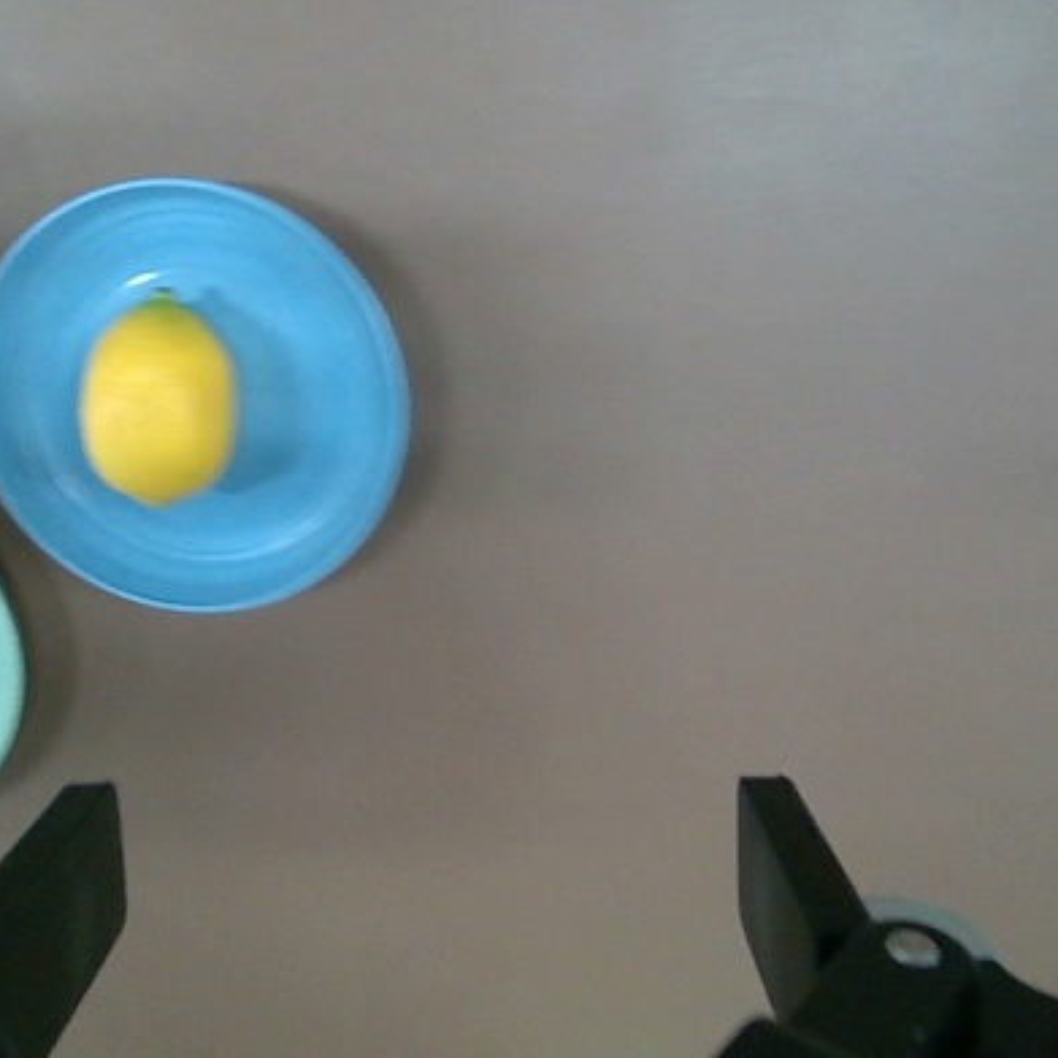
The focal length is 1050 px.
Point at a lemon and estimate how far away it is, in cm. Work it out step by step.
Position in the image: (158, 401)
Endpoints: (117, 324), (199, 488)
Apparent size = sqrt((199 - 117)^2 + (488 - 324)^2) = 183 px
True size ≈ 7.7 cm
Distance from the camera = focal length * true size / apparent size = 1050 * 7.7 / 183 = 44.2 cm
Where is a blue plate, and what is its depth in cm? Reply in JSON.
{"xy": [320, 464], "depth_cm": 48.6}
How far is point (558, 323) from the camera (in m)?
0.474
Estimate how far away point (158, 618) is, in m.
0.523
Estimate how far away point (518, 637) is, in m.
0.512
